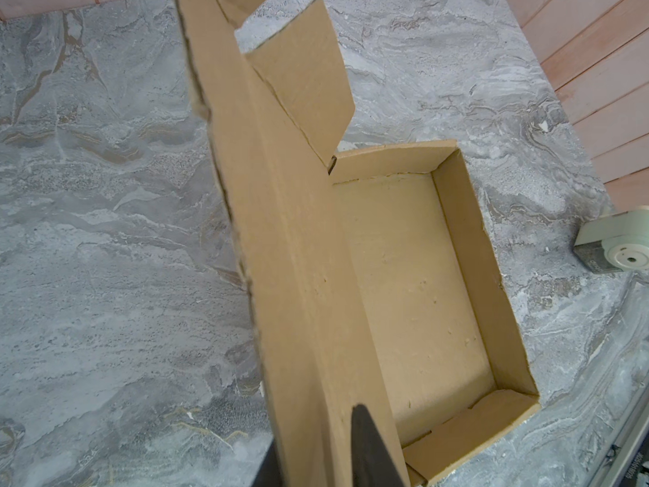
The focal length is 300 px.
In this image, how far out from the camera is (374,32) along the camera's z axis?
0.40m

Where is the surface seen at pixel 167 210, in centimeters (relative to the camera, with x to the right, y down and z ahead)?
(-14.3, -2.8, 27.6)

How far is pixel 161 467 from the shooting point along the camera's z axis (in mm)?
237

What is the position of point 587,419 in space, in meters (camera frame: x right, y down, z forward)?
(0.356, 0.222, 0.400)

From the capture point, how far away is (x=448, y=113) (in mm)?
420

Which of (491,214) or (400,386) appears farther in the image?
(491,214)

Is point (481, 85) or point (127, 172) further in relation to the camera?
point (481, 85)

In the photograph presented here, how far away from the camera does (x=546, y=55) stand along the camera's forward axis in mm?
561

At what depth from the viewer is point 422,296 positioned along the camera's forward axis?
1.129 feet

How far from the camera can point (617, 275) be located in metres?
0.48

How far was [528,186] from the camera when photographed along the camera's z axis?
1.470 feet

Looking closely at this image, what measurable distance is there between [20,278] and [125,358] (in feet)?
0.32

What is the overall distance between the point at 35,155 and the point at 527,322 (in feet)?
1.81

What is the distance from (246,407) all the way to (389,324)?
0.525ft

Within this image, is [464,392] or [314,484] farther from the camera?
[464,392]

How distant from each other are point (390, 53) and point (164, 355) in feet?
1.38

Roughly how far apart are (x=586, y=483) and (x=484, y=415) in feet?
0.71

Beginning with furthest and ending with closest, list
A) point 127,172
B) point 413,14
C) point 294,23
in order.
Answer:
1. point 413,14
2. point 127,172
3. point 294,23

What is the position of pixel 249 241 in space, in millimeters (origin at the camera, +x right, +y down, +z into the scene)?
(-16, 0, 62)

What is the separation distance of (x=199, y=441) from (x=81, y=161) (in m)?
0.24

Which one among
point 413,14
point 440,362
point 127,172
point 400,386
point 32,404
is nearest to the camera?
point 32,404

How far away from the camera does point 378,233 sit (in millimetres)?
340

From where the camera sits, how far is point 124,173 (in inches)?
10.64
